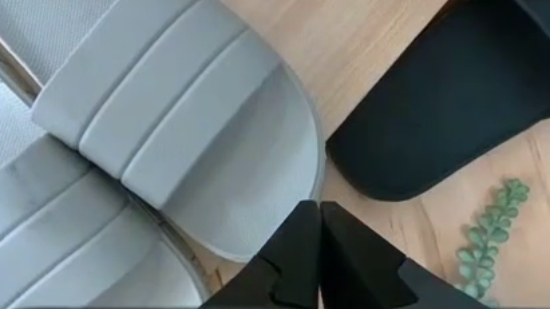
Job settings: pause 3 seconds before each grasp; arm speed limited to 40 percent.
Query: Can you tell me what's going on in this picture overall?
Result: A pair of light grey slide sandals with ribbed straps lies on the left, and part of a black sandal shows at the upper right, all on a pale wood-look surface. A small sprig of green leaves is at the lower right. The dark fingers of a gripper reach in from the bottom edge.
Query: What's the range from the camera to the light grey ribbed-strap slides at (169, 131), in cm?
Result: 19.7 centimetres.
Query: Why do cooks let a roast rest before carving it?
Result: Resting helps the meat hold on to its juices, so less runs out when it is cut.
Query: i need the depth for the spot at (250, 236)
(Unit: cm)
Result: 22.2 centimetres.
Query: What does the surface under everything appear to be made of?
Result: It looks like light-coloured wood, or something printed to look like wood.
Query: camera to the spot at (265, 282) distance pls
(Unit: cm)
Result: 6.5 centimetres.
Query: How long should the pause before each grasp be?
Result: The pause before each grasp should be 3 seconds.
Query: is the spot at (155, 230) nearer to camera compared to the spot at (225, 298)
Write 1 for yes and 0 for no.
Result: 0
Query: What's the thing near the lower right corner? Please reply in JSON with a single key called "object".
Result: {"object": "sprig of small green leaves"}
